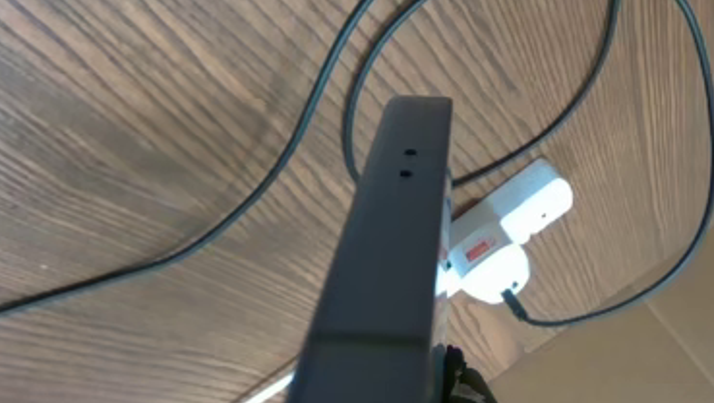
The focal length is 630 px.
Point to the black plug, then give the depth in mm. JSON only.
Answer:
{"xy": [517, 307], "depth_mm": 463}

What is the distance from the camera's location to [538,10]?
34.6cm

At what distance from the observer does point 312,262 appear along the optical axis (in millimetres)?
436

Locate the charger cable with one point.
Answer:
(685, 4)

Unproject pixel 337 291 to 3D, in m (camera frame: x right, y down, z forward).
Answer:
(-0.002, 0.011, 0.080)

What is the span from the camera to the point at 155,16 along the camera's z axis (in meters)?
0.26

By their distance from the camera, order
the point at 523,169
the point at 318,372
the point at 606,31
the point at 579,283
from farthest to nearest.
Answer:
the point at 579,283 → the point at 523,169 → the point at 606,31 → the point at 318,372

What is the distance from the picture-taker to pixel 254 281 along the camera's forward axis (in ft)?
1.39

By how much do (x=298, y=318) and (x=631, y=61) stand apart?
30.6 centimetres

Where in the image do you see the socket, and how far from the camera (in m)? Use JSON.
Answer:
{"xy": [521, 204], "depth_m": 0.453}

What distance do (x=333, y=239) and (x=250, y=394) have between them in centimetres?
19.2

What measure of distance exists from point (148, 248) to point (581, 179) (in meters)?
0.35

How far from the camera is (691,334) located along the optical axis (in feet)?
2.39

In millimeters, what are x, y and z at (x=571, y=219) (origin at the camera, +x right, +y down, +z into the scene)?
(198, 17, 568)

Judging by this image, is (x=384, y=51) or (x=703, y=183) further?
(x=703, y=183)

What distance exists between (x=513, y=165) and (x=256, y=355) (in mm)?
245

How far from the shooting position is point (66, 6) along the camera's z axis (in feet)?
0.78

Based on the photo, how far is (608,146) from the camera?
495mm

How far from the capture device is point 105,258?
34.9cm

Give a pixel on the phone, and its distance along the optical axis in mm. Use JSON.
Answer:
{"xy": [386, 291], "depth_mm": 79}

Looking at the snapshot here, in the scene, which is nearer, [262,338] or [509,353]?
[262,338]
